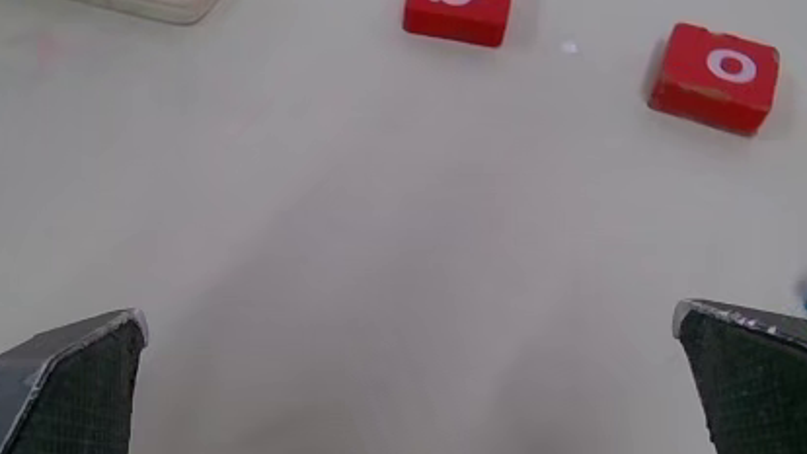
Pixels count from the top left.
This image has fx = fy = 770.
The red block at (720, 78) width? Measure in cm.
approximately 2.9 cm
